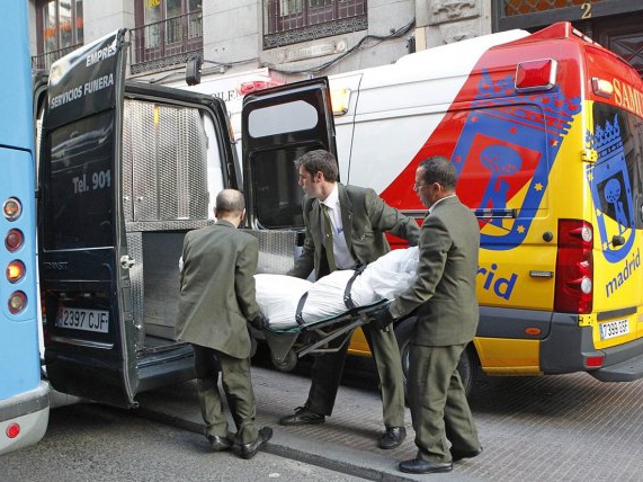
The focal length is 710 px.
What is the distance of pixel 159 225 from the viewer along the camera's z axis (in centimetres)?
582

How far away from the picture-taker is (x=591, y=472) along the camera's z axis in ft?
13.4

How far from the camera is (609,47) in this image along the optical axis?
878 cm

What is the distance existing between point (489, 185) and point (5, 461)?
12.1ft

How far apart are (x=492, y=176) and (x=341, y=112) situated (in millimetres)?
1573

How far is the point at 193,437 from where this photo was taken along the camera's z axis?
486 cm

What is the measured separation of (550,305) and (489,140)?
1257mm

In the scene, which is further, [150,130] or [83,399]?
[150,130]

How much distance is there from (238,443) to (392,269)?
4.97ft

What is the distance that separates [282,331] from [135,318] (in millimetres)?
1807

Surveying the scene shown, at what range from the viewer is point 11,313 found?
330 cm

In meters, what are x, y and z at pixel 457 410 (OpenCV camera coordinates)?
(0.77, 0.96, 4.00)

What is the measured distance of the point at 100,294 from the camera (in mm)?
4151

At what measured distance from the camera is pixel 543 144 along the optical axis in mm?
4849

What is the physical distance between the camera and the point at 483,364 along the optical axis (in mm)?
5157

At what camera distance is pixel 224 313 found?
13.7 ft

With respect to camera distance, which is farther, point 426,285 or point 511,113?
point 511,113

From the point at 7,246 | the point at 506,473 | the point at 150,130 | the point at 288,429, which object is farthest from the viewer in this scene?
the point at 150,130

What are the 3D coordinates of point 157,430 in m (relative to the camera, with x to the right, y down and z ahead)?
(-1.17, 1.35, 5.02)

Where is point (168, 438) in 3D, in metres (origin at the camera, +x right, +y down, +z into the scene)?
(-1.05, 1.36, 4.84)

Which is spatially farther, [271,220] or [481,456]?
[271,220]

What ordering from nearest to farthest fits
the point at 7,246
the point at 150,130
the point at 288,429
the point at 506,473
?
the point at 7,246 < the point at 506,473 < the point at 288,429 < the point at 150,130

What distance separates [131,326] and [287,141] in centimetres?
262
